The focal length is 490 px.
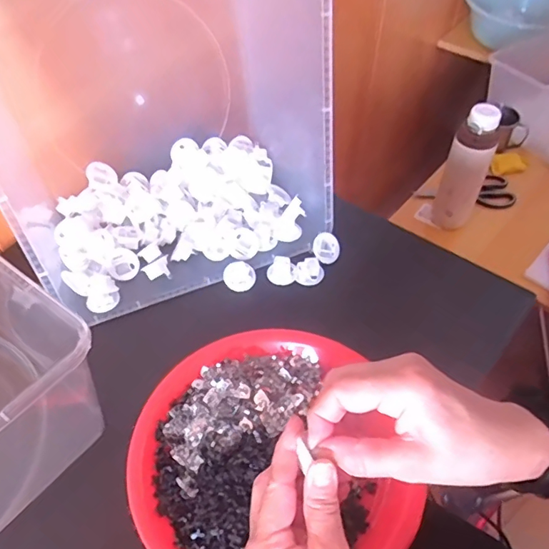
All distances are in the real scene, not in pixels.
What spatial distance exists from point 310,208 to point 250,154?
9.9 cm

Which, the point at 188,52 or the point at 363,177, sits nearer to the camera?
the point at 188,52

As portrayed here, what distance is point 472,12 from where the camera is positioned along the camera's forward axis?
1431 millimetres

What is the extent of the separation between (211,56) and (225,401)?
1.209ft

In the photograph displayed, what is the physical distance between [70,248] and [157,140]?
0.164m

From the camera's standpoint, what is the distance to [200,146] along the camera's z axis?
0.593m

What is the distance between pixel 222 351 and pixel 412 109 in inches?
46.04

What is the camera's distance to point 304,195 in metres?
0.591

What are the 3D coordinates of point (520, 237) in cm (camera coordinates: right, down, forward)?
(46.0, -6.5, 93.5)

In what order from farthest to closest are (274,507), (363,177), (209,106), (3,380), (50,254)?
(363,177)
(209,106)
(50,254)
(3,380)
(274,507)

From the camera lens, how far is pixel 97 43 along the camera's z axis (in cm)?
52.5

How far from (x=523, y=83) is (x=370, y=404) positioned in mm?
1021

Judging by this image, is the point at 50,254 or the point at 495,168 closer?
the point at 50,254

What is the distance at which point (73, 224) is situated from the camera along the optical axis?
20.70 inches

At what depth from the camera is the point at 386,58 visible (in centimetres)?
126.6

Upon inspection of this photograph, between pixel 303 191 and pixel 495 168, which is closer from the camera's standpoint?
pixel 303 191

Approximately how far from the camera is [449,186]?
910 mm

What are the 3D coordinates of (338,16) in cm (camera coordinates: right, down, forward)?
(14.3, -57.1, 118.2)

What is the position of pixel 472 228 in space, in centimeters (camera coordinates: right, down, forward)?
(37.3, -8.3, 94.5)

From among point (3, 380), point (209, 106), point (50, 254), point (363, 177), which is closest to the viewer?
point (3, 380)

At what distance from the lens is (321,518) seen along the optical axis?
0.862 ft

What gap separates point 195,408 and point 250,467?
2.92 inches

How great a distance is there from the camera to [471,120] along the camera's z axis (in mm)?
810
